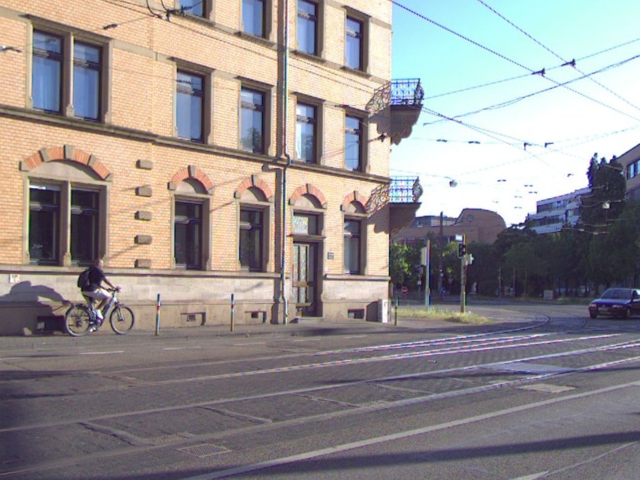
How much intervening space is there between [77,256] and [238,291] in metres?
5.24

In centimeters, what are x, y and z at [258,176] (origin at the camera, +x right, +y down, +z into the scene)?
(-193, -187, 2090)

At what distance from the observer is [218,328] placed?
17.6 metres

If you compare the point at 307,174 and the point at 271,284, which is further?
the point at 307,174

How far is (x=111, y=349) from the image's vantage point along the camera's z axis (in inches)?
500

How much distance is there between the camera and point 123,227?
17244 mm

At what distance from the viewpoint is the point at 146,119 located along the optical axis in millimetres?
17959

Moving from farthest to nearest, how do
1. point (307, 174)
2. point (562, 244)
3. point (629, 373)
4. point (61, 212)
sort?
point (562, 244)
point (307, 174)
point (61, 212)
point (629, 373)

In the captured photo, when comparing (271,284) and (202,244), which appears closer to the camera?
(202,244)

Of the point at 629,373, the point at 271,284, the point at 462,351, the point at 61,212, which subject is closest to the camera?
the point at 629,373

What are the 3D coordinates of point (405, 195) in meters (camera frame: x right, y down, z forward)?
(3.45, -1.74, 28.18)

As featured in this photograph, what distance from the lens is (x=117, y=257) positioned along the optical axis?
1712cm

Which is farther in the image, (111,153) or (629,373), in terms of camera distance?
(111,153)

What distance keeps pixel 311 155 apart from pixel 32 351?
41.5 feet

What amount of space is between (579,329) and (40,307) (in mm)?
15188

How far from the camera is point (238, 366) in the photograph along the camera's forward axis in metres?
10.9

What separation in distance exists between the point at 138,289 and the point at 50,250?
2.45 meters

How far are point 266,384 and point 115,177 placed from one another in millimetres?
9856

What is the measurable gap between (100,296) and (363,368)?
312 inches

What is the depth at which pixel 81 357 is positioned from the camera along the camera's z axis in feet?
37.7

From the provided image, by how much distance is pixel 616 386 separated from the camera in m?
9.70

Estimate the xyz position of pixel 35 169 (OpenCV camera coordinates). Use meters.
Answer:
(-6.73, -1.61, 15.61)

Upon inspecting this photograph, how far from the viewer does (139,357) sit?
11.7m
